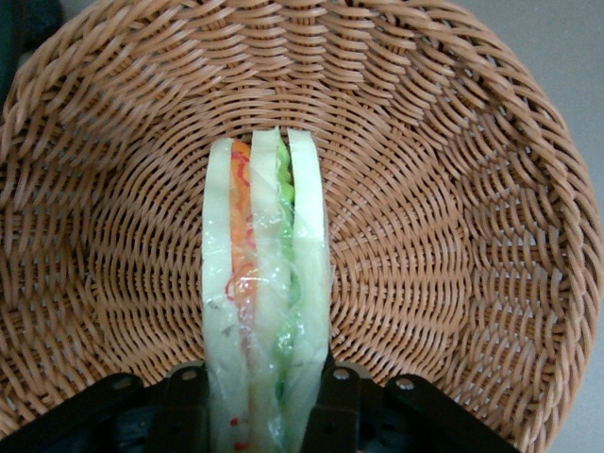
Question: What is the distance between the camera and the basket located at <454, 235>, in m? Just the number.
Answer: 0.201

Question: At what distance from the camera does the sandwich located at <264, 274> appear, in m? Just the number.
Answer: 0.134

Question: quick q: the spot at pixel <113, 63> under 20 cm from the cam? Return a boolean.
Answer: True

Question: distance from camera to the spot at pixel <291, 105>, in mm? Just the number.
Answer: 192

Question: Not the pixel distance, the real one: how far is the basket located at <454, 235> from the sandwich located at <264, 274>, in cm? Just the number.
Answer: 11.9

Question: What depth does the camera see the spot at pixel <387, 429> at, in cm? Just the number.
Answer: 10.4

